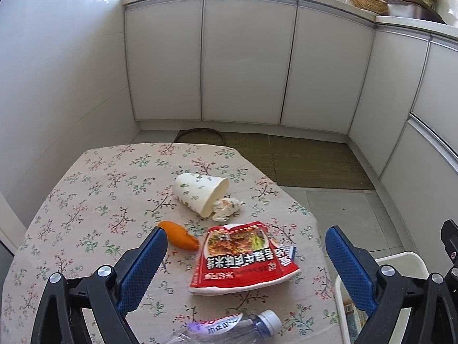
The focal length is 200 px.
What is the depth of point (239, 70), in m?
0.82
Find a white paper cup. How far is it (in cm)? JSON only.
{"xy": [200, 193], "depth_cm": 32.3}
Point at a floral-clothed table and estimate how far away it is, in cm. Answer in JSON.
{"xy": [93, 189], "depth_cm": 34.0}
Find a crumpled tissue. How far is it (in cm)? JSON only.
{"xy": [227, 207], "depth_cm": 32.6}
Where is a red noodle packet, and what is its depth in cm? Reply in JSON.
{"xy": [243, 260], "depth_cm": 21.9}
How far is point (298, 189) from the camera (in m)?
0.78
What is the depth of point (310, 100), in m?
0.91
